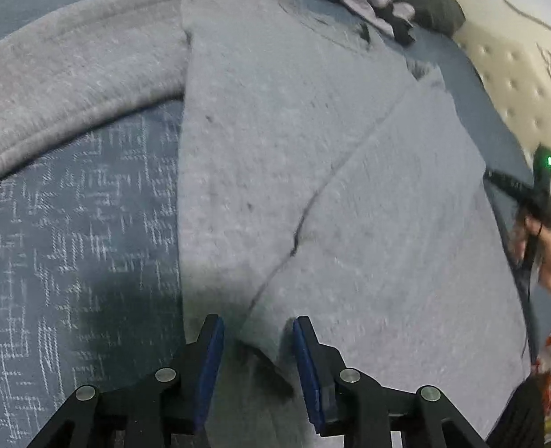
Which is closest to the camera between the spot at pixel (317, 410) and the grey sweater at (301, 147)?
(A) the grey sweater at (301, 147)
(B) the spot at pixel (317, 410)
(B) the spot at pixel (317, 410)

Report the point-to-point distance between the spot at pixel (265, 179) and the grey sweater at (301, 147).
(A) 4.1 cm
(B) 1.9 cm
(A) 4.1 cm

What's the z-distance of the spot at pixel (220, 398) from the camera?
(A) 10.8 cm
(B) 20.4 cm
(A) 10.8 cm

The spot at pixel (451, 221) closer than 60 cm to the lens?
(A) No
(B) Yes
(B) Yes

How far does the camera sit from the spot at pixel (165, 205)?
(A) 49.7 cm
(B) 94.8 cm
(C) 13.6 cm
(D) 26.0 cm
(C) 13.6 cm

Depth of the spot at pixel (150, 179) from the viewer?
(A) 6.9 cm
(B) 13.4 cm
(B) 13.4 cm

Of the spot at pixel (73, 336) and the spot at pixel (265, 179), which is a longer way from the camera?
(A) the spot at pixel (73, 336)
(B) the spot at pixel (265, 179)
(B) the spot at pixel (265, 179)

